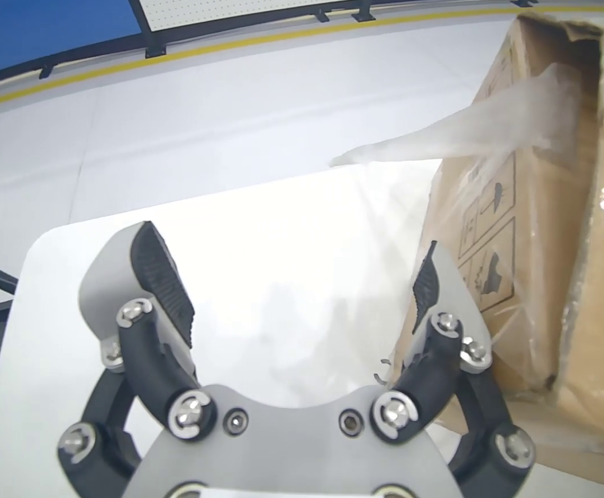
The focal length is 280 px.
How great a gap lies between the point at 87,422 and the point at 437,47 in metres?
2.265

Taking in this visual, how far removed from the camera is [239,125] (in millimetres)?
1317

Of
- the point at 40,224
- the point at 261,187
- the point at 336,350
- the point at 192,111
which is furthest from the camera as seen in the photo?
the point at 192,111

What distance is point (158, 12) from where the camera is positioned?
4.945ft

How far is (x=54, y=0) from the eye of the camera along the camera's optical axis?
125.7 cm

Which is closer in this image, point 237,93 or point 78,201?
point 78,201

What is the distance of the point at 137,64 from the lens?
160.3cm

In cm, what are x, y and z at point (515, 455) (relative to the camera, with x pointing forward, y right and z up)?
(6.6, 5.2, -5.1)

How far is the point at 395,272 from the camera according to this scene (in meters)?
0.252

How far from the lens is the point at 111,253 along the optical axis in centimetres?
8.9

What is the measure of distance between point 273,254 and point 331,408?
0.672 feet

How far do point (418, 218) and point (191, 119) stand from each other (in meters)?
1.420

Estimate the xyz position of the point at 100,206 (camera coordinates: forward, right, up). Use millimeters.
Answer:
(1080, -841, 176)

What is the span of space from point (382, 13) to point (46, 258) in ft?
8.165

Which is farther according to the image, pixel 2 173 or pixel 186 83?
pixel 186 83

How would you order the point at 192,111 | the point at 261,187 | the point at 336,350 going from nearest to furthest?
the point at 336,350 → the point at 261,187 → the point at 192,111

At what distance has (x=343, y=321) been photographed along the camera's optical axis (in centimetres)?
23.4

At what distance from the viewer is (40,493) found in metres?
0.176

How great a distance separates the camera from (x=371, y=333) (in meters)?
0.229

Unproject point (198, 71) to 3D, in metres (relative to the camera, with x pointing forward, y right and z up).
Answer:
(1.548, -0.632, 1.079)

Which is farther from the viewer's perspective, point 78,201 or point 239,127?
point 239,127

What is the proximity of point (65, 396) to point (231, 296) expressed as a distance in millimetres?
150

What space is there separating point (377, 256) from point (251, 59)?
5.994 ft
